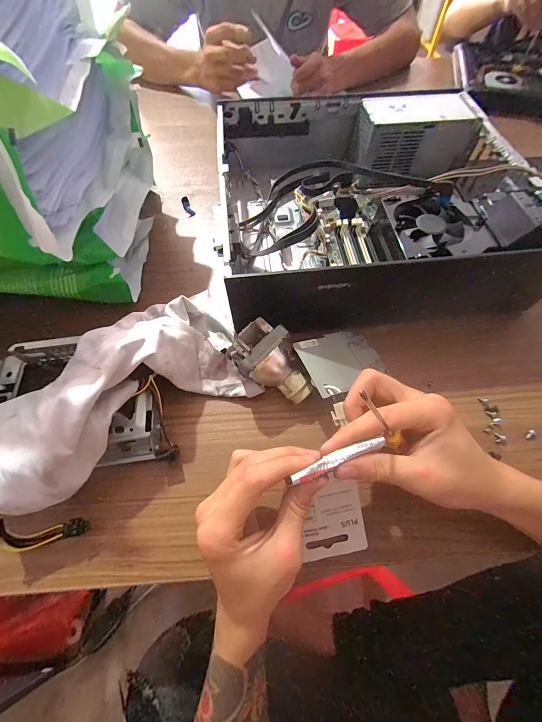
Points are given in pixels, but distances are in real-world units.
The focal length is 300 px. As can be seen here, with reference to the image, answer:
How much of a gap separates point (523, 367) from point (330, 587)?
1.426 feet

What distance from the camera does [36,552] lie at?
254mm

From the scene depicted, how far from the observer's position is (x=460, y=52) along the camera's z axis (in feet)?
2.312

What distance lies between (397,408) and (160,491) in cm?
22.5

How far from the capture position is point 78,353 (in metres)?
0.283

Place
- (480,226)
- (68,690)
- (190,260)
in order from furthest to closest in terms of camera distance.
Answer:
(68,690)
(190,260)
(480,226)

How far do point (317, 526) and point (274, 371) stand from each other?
14.5cm

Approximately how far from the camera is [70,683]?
0.759 m

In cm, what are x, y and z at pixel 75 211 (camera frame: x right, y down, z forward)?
(-19.8, -15.1, 30.3)

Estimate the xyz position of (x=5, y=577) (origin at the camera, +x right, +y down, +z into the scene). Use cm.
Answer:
(-22.2, 18.2, 25.1)

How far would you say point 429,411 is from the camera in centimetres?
20.9

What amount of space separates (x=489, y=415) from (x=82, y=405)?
1.273ft

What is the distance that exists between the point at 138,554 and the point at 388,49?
38.65 inches

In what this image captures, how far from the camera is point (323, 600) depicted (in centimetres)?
47.5

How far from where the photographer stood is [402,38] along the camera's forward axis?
2.099 ft

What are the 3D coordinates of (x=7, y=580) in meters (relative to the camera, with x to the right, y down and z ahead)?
(-0.220, 0.184, 0.250)

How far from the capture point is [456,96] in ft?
1.459

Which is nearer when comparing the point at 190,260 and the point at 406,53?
the point at 190,260

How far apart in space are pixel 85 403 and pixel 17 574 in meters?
0.162

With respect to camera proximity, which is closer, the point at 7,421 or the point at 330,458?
the point at 330,458

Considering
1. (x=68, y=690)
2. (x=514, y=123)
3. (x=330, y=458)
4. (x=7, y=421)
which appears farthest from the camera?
(x=68, y=690)

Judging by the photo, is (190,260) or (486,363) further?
(190,260)

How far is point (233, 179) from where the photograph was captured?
485 mm
